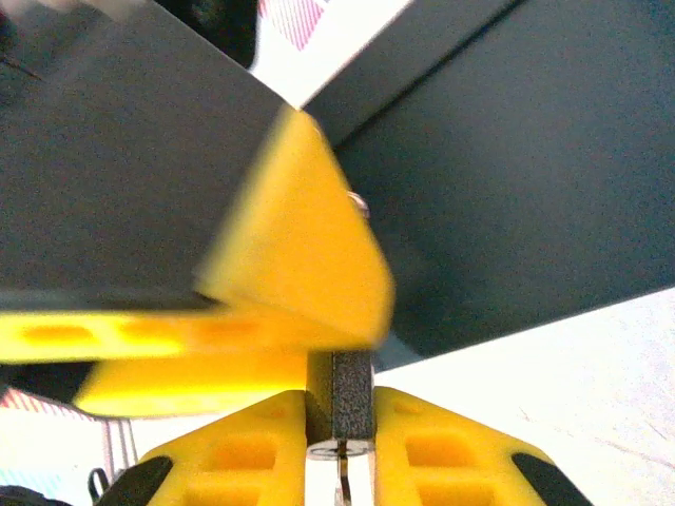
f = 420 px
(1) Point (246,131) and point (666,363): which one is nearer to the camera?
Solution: That's point (246,131).
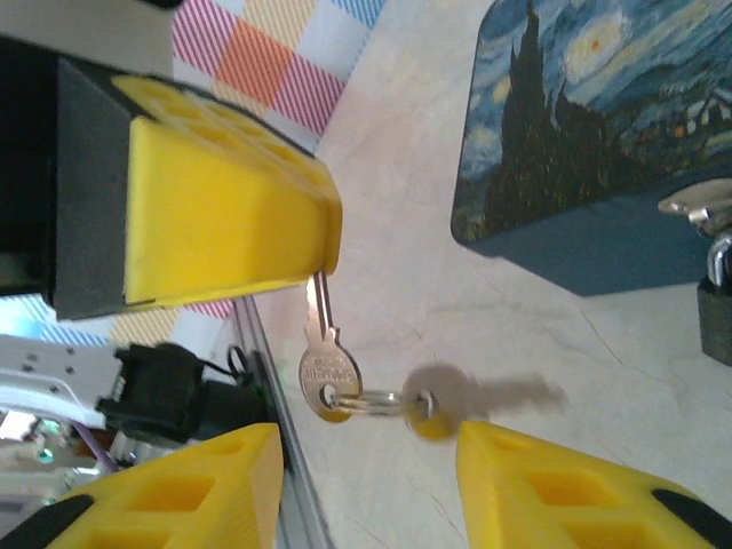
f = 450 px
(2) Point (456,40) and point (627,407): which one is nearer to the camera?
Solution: That's point (627,407).
